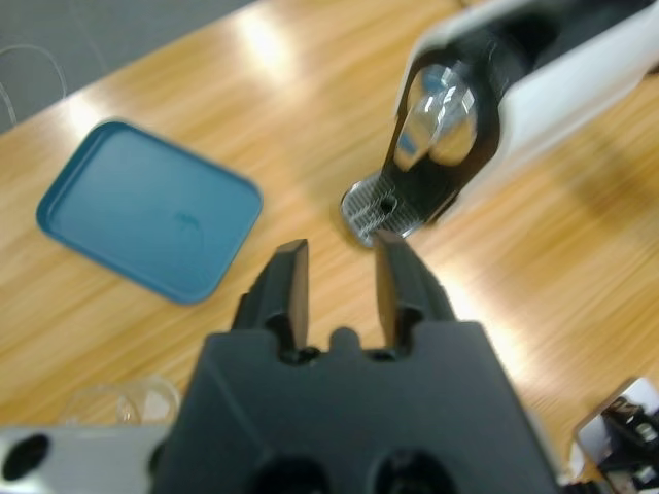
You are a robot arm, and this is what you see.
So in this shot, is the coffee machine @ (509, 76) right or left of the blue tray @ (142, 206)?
Right.
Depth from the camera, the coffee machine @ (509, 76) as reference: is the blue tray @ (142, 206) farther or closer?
Farther.
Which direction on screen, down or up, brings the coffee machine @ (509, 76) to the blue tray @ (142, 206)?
Down.
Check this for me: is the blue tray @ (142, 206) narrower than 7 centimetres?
No.
